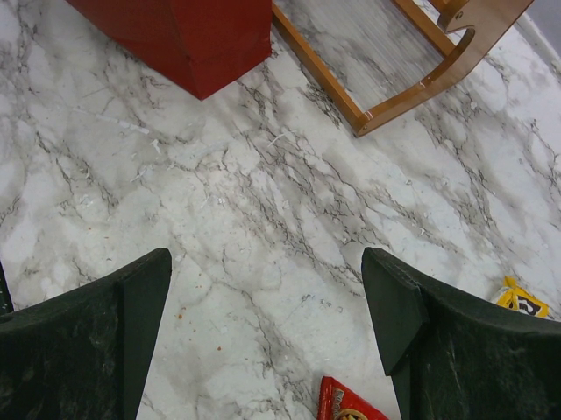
In camera coordinates, pixel (x=62, y=198) has a depth of 14 in.
Pixel (x=338, y=52) is at a depth of 17 in.
Pixel (x=309, y=57) sits deeper in the scene than pixel (x=77, y=337), by 13 in.
The difference in camera distance, the small red packet at (x=347, y=404) minus pixel (x=6, y=324), is 8 in.
